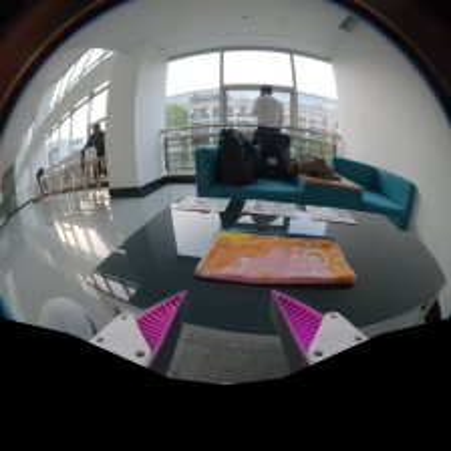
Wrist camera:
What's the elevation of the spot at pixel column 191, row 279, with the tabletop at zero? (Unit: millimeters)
Its height is 0 mm.
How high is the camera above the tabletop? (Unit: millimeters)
The camera is at 252 mm.
